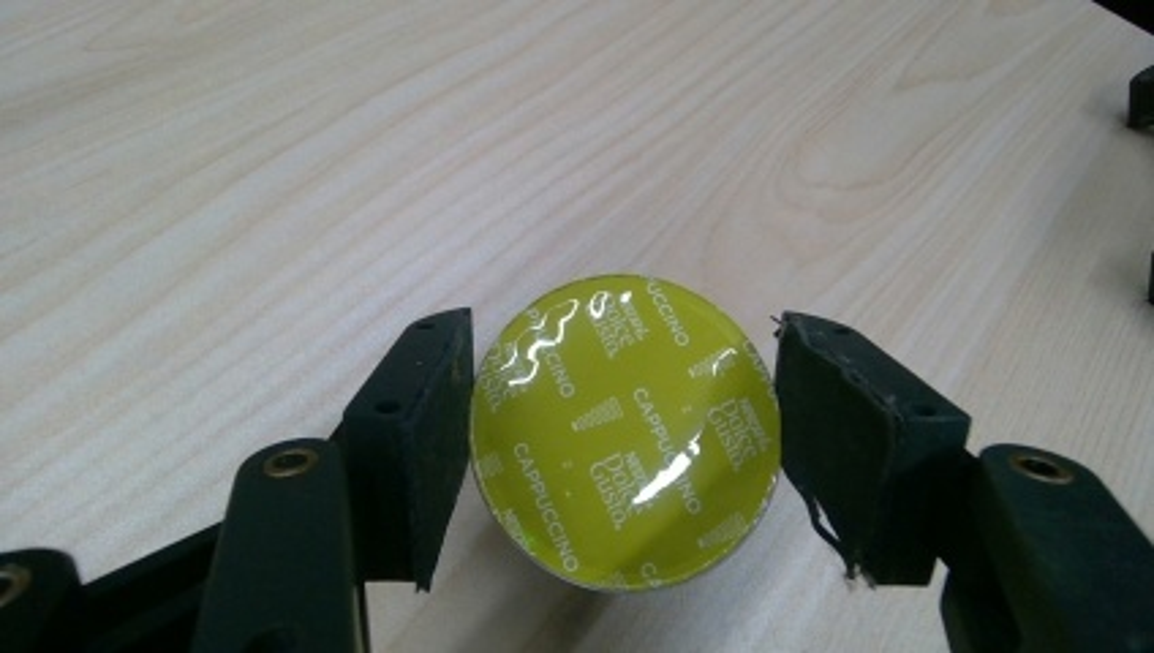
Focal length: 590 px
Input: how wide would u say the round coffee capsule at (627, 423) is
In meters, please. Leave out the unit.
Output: 0.048
